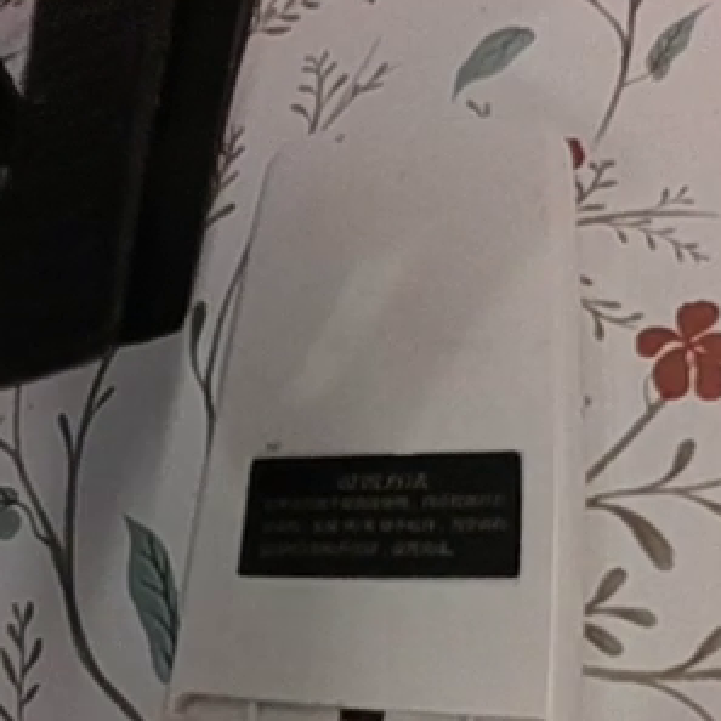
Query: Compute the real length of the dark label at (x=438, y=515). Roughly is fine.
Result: About 0.04 meters
